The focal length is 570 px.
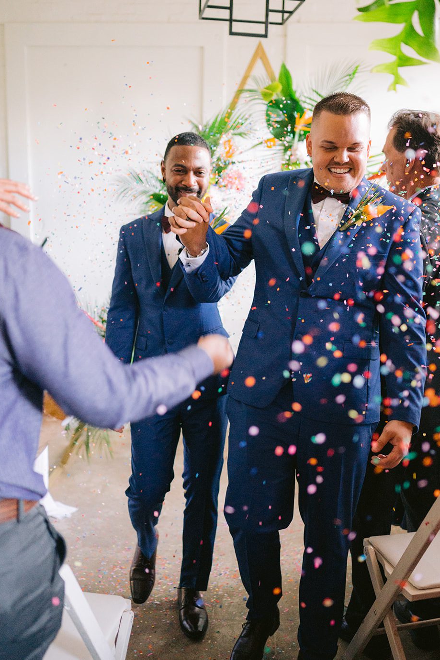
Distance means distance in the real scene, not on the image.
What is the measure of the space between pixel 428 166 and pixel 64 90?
3.27 meters

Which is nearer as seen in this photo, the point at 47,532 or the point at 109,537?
the point at 47,532

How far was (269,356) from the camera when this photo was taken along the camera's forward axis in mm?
1761

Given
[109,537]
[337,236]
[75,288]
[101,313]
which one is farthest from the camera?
[75,288]

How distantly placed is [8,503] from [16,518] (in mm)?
34

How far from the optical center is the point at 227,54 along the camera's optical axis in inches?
174

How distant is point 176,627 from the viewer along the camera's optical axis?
2.16 m

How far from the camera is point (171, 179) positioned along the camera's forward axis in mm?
2327

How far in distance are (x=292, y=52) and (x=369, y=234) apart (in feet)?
10.8

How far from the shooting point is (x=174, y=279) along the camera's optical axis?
2.12 metres

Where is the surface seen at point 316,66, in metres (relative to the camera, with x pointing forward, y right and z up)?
(4.44, 0.74, 2.04)

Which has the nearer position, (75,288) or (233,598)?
(233,598)

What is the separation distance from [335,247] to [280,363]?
1.25ft

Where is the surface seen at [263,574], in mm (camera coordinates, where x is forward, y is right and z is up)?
(1878, 141, -799)

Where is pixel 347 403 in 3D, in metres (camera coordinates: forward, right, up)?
(1.68, 0.37, -0.22)

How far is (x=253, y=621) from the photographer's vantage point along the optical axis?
1933mm

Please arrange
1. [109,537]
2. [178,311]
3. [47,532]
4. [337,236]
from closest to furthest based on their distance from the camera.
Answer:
[47,532]
[337,236]
[178,311]
[109,537]

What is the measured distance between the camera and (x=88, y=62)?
4426 mm

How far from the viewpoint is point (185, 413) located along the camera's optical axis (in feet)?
7.04

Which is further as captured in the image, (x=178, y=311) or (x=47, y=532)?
(x=178, y=311)

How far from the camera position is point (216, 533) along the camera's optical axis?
292cm

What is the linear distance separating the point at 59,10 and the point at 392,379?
4.11 m

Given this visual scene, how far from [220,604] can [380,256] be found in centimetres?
154
